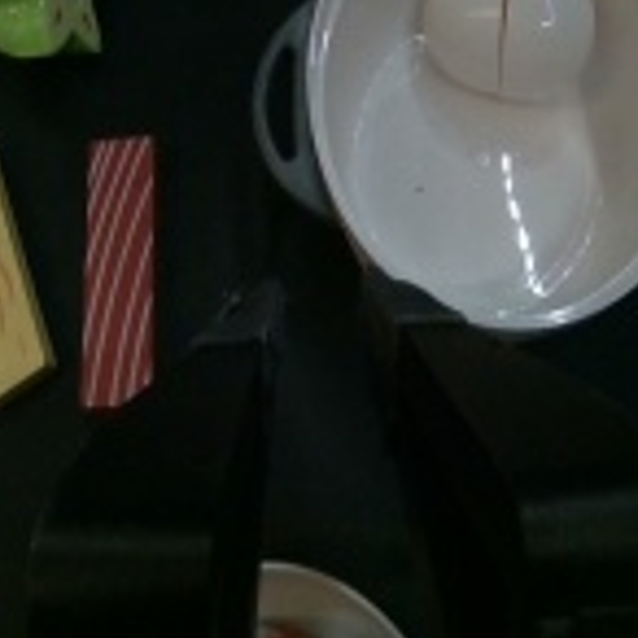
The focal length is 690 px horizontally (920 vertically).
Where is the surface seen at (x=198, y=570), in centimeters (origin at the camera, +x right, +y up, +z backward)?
(-1.3, -1.9, -7.3)

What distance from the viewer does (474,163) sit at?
0.822 feet

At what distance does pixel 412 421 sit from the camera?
11.9cm

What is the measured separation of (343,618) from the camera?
0.22m

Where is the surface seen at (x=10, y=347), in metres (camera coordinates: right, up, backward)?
(-0.112, -0.008, -0.245)

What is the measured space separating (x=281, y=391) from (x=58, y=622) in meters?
0.18

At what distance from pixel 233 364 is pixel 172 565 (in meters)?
0.04

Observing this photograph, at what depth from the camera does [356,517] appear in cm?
23.9

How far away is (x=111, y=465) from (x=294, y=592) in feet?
0.48

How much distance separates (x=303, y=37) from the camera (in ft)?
0.71

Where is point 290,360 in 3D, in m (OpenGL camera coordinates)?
(-0.010, -0.011, -0.249)

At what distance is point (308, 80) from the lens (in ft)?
0.69

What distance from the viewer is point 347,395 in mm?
246

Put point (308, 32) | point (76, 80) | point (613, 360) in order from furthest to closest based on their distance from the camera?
point (76, 80) > point (613, 360) > point (308, 32)

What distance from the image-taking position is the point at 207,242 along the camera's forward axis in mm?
258

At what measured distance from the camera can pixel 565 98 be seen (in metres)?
0.24

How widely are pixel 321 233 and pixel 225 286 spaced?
0.04 m

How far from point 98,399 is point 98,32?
0.12 metres

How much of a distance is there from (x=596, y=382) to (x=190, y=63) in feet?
0.58

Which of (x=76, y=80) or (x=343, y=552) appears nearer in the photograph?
(x=343, y=552)

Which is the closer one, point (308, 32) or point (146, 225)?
point (308, 32)

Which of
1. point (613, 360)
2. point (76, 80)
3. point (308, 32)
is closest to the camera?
point (308, 32)
